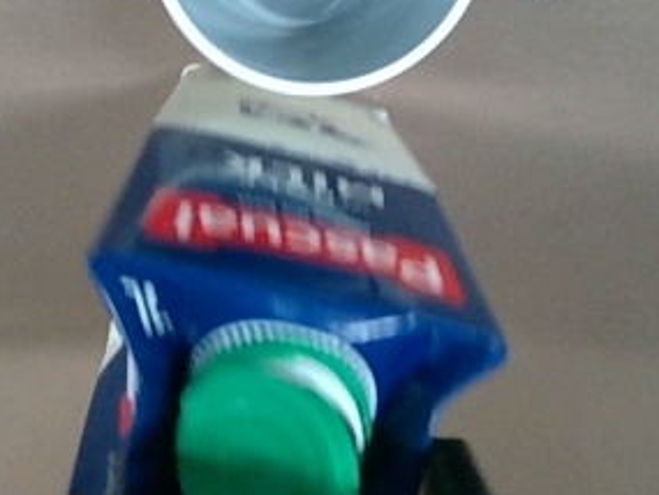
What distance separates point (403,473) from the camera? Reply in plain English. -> Close to 6.0 inches.
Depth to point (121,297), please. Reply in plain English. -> The camera is 5.5 inches from point (121,297).
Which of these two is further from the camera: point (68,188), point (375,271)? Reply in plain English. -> Point (68,188).
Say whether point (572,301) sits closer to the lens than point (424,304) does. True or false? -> False.
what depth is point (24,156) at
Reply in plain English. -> 12.5 inches.
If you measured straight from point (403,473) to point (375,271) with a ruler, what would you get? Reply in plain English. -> roughly 1.3 inches
